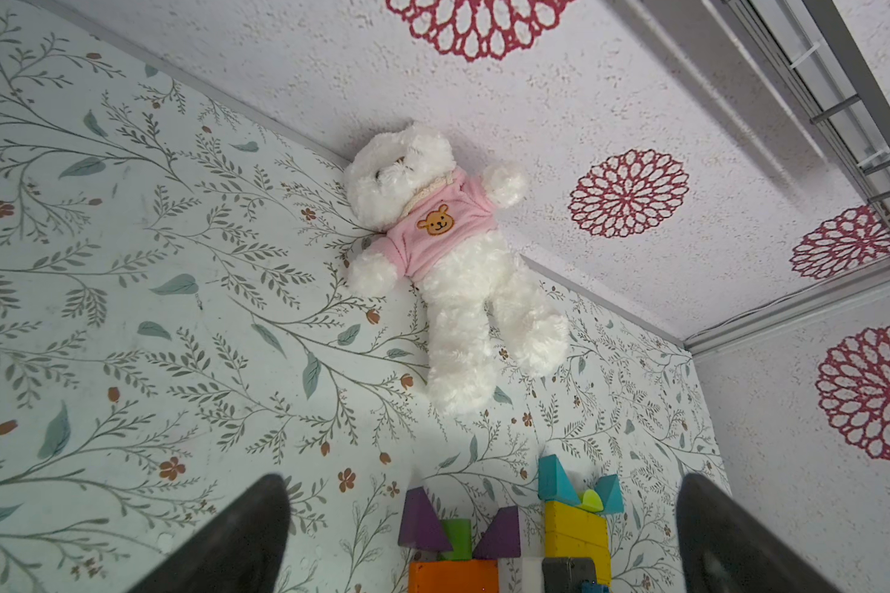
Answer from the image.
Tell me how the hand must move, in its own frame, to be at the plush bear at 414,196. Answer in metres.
Left 0.081 m, down 0.048 m and forward 0.360 m.
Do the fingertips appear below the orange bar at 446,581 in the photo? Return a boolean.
False.
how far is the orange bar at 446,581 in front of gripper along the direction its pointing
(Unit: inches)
5.3 in.
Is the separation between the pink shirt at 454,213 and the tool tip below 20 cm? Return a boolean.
False
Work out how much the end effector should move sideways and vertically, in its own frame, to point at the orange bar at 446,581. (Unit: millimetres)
Left 37 mm and down 298 mm.
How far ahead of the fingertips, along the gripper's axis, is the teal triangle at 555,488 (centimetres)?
23.3 cm.
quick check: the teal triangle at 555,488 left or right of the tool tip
Right.
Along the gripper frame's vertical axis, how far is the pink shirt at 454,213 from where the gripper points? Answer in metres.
Down 0.066 m.
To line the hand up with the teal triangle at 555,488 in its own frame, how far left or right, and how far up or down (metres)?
Right 0.073 m and down 0.321 m.
